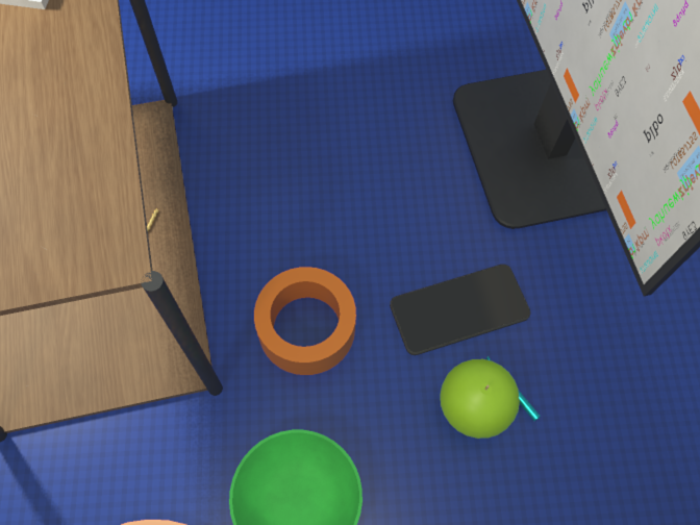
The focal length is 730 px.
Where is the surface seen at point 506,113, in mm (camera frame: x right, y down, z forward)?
(205, -195, 956)

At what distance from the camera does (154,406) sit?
79.8 cm

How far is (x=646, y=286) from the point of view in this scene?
72.7 cm

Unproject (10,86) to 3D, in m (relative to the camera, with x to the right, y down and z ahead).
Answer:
(-0.281, -0.146, 0.605)

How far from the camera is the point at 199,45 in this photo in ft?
3.311

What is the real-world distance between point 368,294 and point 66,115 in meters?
0.398

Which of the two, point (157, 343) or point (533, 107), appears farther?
point (533, 107)

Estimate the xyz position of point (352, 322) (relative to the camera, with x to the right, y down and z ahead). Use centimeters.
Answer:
(0.3, 6.5, 79.1)

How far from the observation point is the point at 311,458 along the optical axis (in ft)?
2.514

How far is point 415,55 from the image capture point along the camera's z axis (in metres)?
1.006

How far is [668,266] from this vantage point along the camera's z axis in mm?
680

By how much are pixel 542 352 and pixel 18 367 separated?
0.586m

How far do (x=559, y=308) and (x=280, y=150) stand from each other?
397 millimetres

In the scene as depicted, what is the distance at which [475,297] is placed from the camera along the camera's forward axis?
0.848 meters

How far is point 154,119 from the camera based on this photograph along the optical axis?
947mm

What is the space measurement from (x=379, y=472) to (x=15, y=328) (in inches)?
17.29

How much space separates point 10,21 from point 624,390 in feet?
2.355

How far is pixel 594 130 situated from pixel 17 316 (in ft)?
2.196

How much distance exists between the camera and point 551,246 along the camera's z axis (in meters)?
0.887
